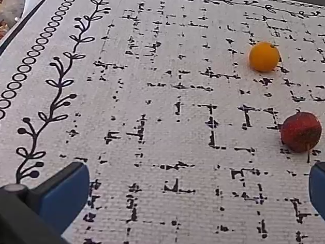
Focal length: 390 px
Relative to the camera, the red fruit at (x=301, y=131) sits at a depth of 22.8 cm.
The red fruit at (x=301, y=131) is roughly 2.7 cm across.
